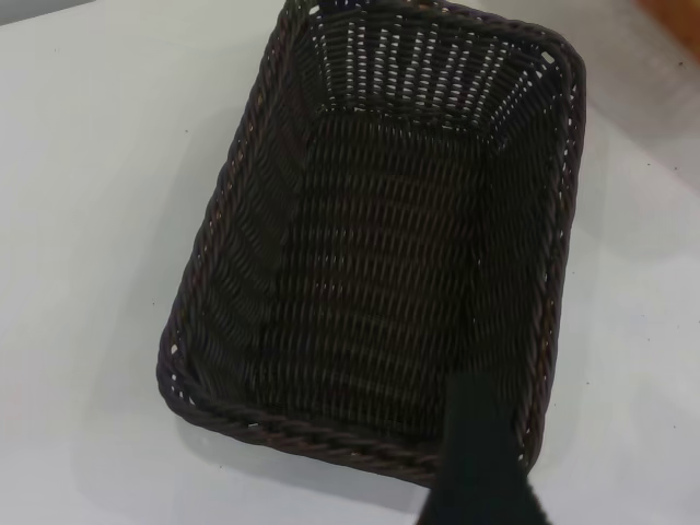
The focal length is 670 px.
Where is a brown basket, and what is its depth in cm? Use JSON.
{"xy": [383, 240], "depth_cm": 47.0}
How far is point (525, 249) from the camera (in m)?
0.403
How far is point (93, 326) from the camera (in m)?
0.457
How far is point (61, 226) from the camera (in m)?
0.487
